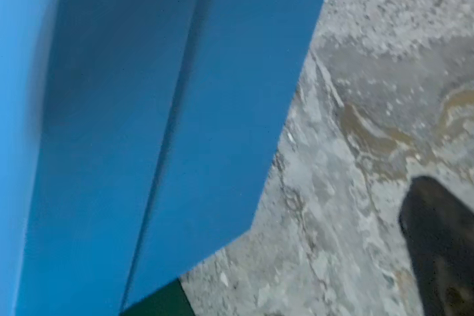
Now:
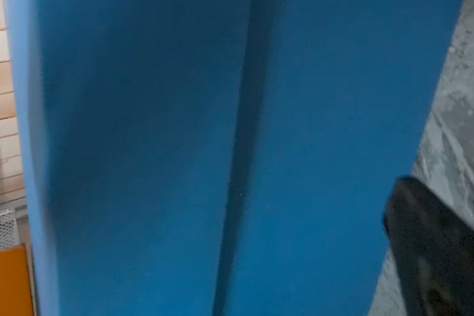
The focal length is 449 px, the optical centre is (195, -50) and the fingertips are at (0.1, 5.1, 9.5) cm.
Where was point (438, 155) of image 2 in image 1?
[312, 83]
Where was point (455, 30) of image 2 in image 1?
out of view
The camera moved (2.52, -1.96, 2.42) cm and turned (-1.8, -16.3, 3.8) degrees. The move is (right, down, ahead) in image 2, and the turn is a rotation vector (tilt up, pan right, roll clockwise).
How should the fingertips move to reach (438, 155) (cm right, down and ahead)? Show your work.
Same point in image 1: (312, 83)
Lens distortion: small
With the camera's turn undone = (312, 83) rotated by (1.8, 16.3, -3.8) degrees = (472, 70)
Disparity in y = 70 - 155 = -85 px
Pixels from centre = 70 - (-50) = 120 px
Depth = (focal length · move down - pixels from centre · move ahead) / disparity = (449 · (-1.96) - 120 · 2.42) / (-85) = (-880.04 - 290.4) / (-85) = -1170.44 / (-85) = 13.8 cm
Right of the camera ≈ 7.5 cm
Down from the camera ≈ 5.9 cm
From the fingertips = (right, down, depth) - fingertips = (7.5, 5.9, 13.8) - (0.1, 5.1, 9.5) = (7.4, 0.8, 4.3) cm
Between the fingers? no
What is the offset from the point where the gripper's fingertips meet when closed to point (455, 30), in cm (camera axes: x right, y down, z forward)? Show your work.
Same point in image 1: out of view, so can't triangulate
Depth ≈ 13.3 cm
Right of the camera ≈ 7.7 cm
Down from the camera ≈ 2.2 cm
From the fingertips = (right, down, depth) - fingertips = (7.7, 2.2, 13.3) - (0.1, 5.1, 9.5) = (7.6, -2.9, 3.8) cm
Between the fingers? no
